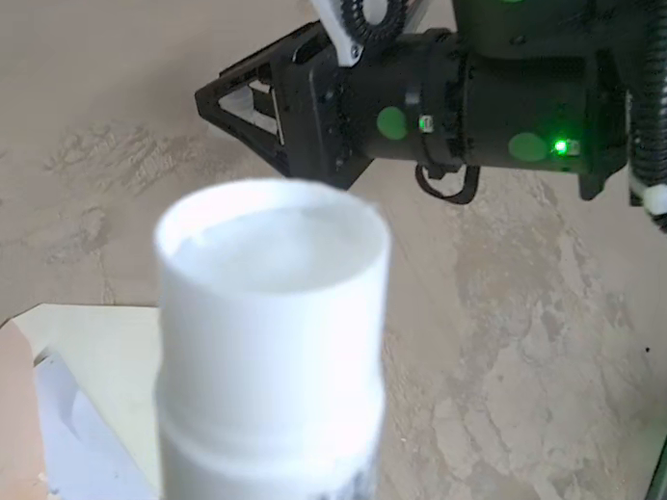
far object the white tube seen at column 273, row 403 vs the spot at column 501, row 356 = the spot at column 501, row 356
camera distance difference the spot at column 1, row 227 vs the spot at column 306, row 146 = 0.071 m
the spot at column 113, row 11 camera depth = 0.472 m
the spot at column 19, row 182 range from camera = 0.386 m
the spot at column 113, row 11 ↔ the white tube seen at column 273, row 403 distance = 0.481 m
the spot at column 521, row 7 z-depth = 0.219 m
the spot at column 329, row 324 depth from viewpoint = 0.060 m
